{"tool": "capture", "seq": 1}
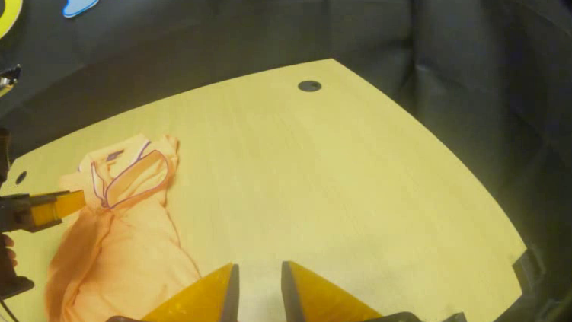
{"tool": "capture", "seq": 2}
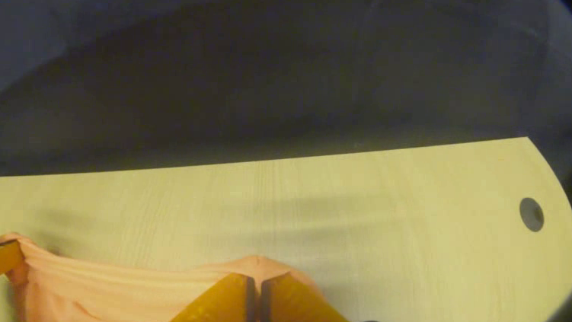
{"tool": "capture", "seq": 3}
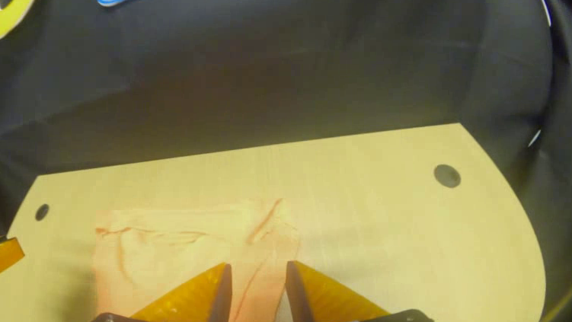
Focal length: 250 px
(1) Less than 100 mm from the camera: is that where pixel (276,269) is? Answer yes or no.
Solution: No.
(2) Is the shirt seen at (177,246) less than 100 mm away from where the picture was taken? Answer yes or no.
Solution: No.
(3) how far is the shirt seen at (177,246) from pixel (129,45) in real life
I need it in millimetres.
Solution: Around 354 mm.
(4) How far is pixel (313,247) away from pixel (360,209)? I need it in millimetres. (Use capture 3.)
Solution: About 95 mm apart.
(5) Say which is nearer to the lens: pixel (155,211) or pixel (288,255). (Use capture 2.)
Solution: That's pixel (288,255).
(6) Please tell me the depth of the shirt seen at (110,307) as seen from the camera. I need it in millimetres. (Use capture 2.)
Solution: Around 132 mm.
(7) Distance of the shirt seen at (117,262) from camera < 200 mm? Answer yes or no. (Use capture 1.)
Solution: No.
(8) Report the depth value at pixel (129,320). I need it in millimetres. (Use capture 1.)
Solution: Roughly 58 mm from the viewpoint.
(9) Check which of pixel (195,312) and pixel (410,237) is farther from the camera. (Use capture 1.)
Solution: Pixel (410,237) is farther.
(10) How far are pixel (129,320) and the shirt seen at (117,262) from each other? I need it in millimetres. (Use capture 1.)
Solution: approx 252 mm
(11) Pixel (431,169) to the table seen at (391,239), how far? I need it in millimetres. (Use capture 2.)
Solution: Just about 119 mm.
